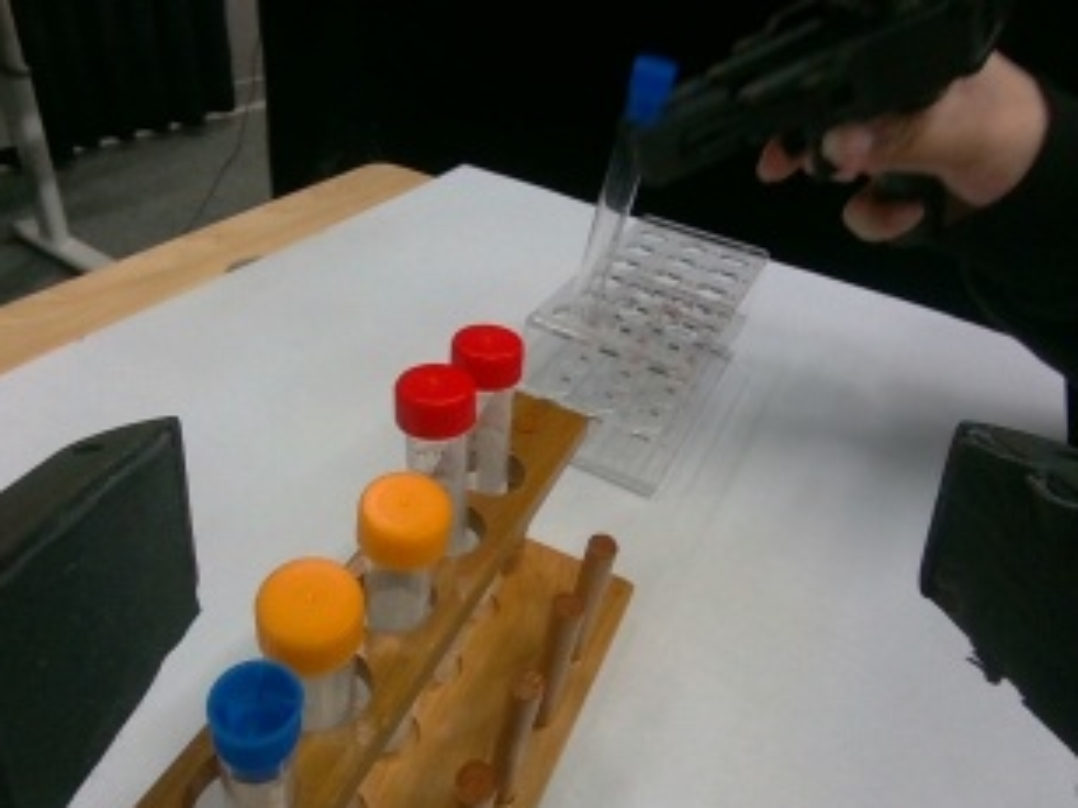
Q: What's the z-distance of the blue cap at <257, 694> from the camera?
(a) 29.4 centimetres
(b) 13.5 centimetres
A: (b)
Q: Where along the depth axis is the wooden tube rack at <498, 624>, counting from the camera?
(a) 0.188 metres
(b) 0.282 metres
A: (b)
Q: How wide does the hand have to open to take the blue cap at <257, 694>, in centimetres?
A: 1.5 centimetres.
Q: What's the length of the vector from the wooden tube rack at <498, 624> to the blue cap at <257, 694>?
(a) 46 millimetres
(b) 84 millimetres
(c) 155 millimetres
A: (c)
